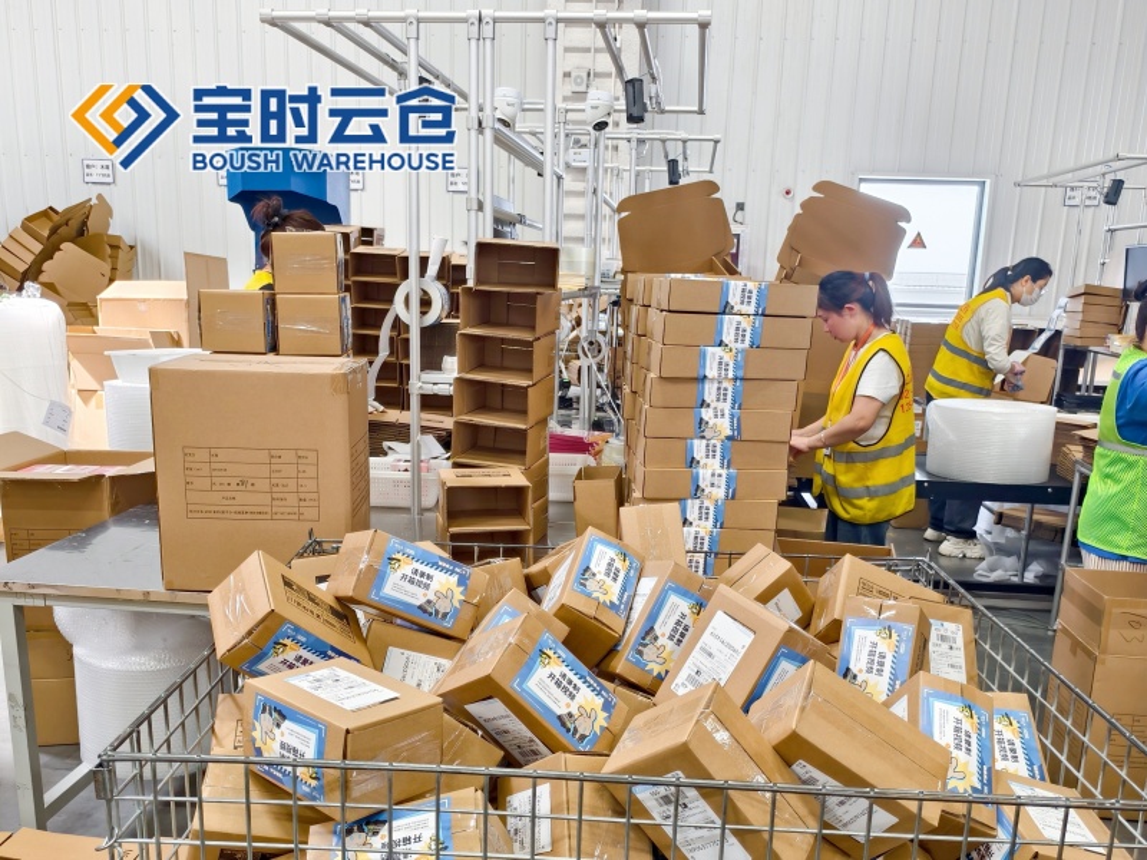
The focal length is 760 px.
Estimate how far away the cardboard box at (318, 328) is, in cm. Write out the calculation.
Endpoints: (276, 324), (351, 324)
Actual size: about 19.5 cm
Size in pixels = 351 - 276 = 75 px
Depth = focal length * actual size / size in pixels = 760 * 19.5 / 75 = 197.6 cm
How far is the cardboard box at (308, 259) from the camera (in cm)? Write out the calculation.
Endpoints: (271, 262), (345, 262)
Actual size: about 19.3 cm
Size in pixels = 345 - 271 = 74 px
Depth = focal length * actual size / size in pixels = 760 * 19.3 / 74 = 198.2 cm
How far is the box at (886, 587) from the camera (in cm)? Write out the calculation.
Endpoints: (810, 632), (930, 589)
Actual size: about 23.5 cm
Size in pixels = sqrt((930 - 810)^2 + (632 - 589)^2) = 127 px
Depth = focal length * actual size / size in pixels = 760 * 23.5 / 127 = 140.6 cm
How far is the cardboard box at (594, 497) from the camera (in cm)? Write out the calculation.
Endpoints: (615, 465), (615, 538)
Actual size: about 17.1 cm
Size in pixels = 538 - 465 = 73 px
Depth = focal length * actual size / size in pixels = 760 * 17.1 / 73 = 178.0 cm
